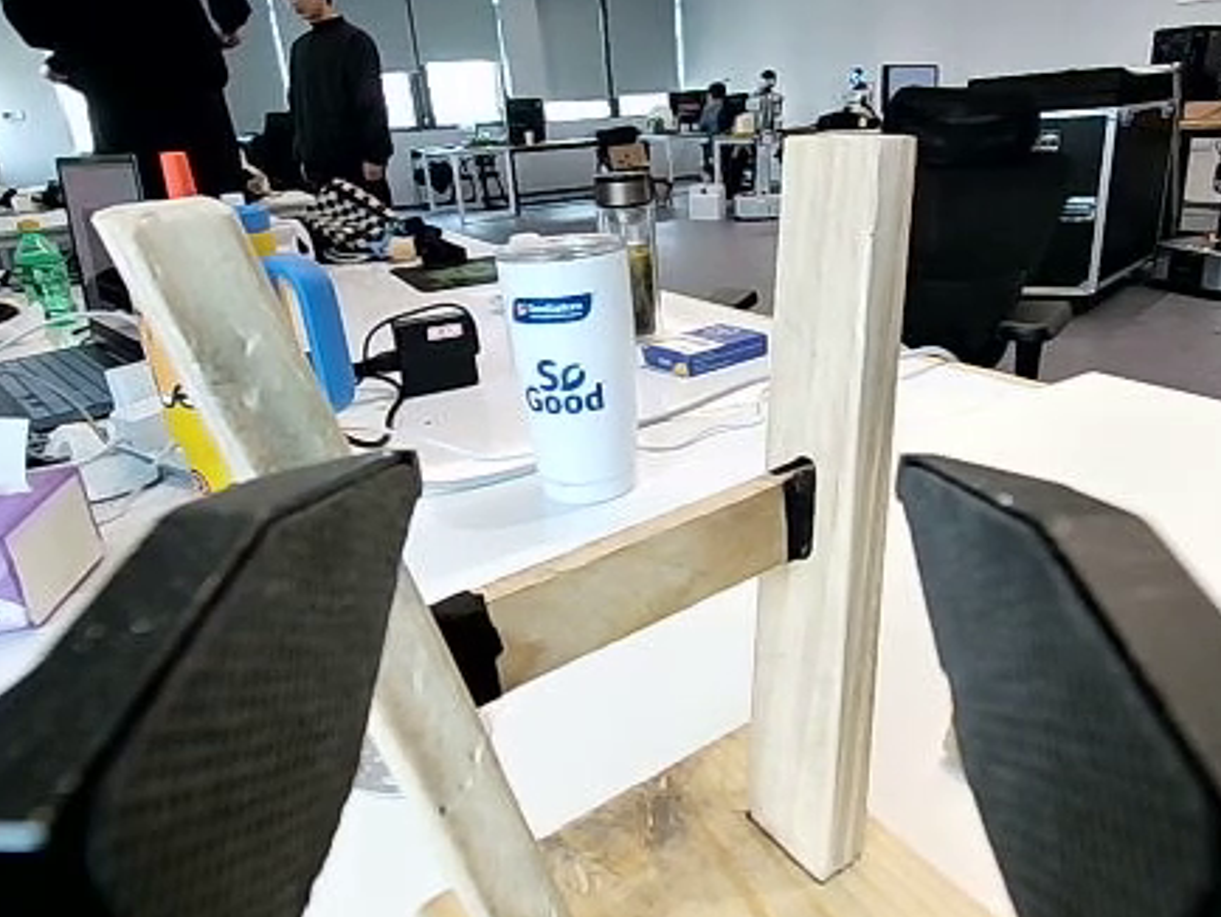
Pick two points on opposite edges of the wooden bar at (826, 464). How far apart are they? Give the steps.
Actual size ≈ 21.3 cm
Opposite edges: (798, 860), (851, 136)
Apparent size = √((851 - 798)² + (860 - 136)²) = 726 px
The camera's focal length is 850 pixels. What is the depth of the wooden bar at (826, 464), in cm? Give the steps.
Distance = focal length × actual size / apparent size = 850 × 21.3 / 726 = 24.9 cm
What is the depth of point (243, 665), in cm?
6.4
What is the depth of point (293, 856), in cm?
7.2
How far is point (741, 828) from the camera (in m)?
0.27
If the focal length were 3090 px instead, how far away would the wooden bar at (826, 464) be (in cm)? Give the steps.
Distance = focal length × actual size / apparent size = 3090 × 21.3 / 726 = 90.7 cm
